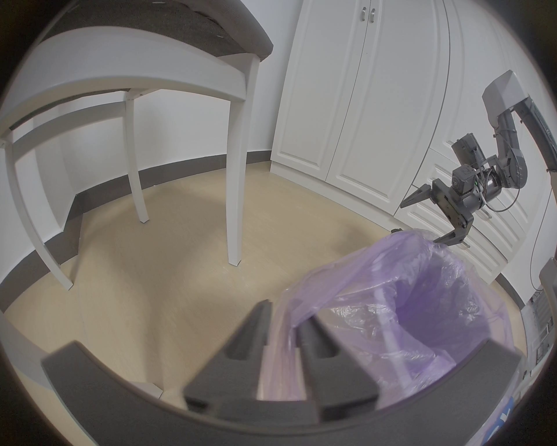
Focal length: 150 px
Prompt: Which is further off, the spot at pixel column 219, row 159 or the spot at pixel column 186, row 156?
Response: spot at pixel column 219, row 159

Prompt: Depth check: which is nearer the camera, the spot at pixel column 225, row 311 or the spot at pixel column 308, row 92?
Response: spot at pixel column 225, row 311

Prompt: Guess how far the spot at pixel column 303, row 113 is from the lens. (Unit: m)
Response: 0.691

